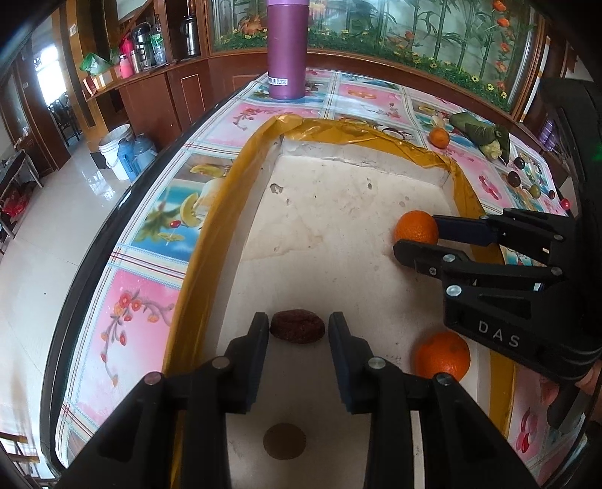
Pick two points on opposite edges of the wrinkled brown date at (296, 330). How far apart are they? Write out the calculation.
Real size ≈ 1.9 cm
Edges: (294, 343), (301, 309)
Size in pixels = √((301 - 294)² + (343 - 309)²) = 35 px
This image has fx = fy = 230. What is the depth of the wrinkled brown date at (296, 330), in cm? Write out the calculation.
Distance = focal length · real size / size in pixels = 230 · 1.9 / 35 = 12.5 cm
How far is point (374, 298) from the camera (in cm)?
14.3
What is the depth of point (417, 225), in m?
0.14
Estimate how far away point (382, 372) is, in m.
0.07
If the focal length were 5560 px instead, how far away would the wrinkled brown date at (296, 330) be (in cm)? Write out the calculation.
Distance = focal length · real size / size in pixels = 5560 · 1.9 / 35 = 301.8 cm
